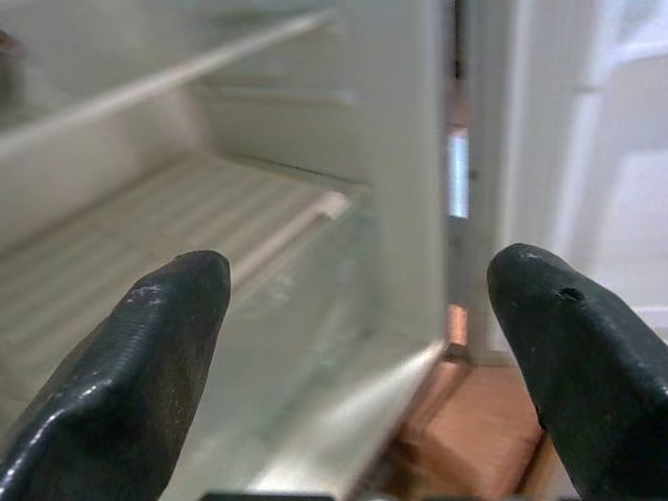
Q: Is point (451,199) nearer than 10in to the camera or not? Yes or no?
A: No
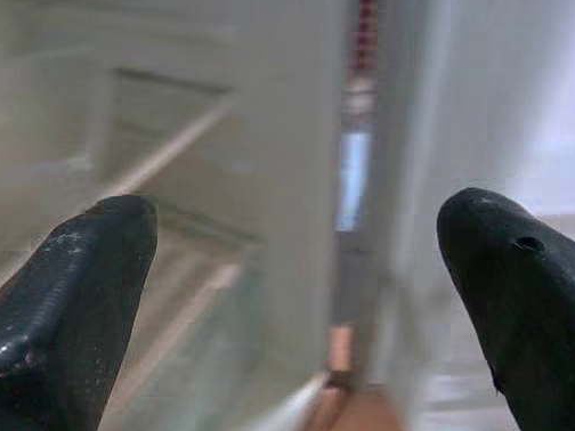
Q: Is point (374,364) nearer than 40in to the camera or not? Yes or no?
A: Yes
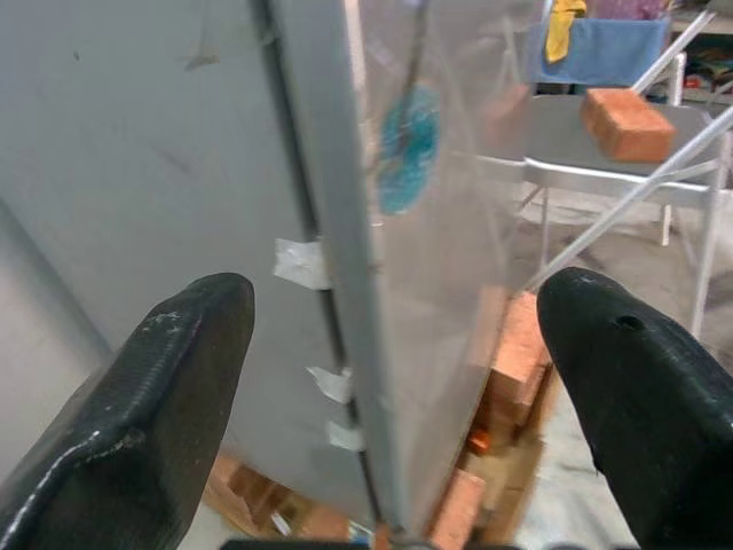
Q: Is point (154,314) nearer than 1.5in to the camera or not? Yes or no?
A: No
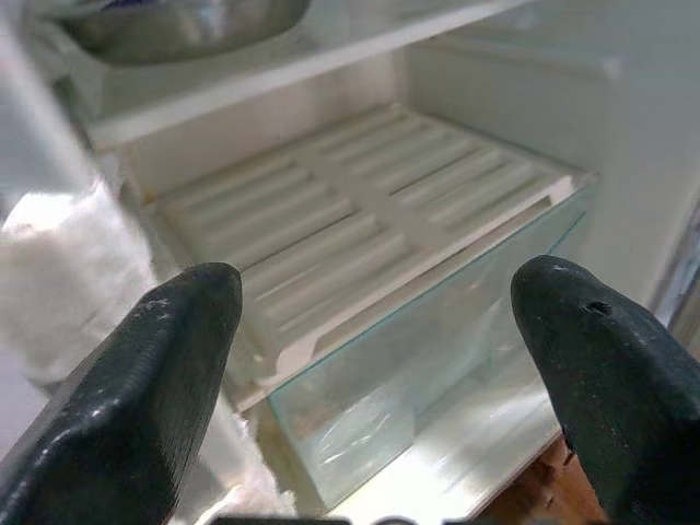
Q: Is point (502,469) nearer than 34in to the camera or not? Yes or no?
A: Yes
